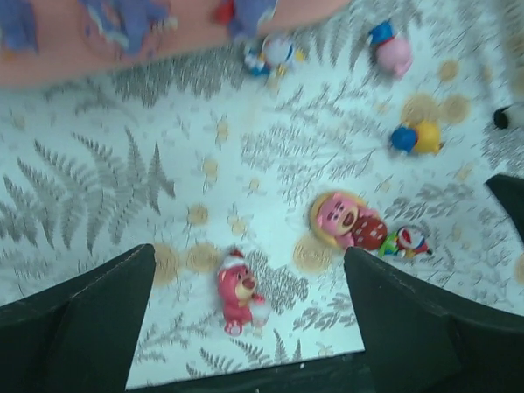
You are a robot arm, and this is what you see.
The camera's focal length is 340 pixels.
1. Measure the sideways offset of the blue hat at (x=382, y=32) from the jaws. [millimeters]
right 115 mm
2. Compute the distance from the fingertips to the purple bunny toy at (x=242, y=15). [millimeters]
around 174 mm
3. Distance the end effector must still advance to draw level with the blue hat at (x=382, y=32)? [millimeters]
around 233 mm
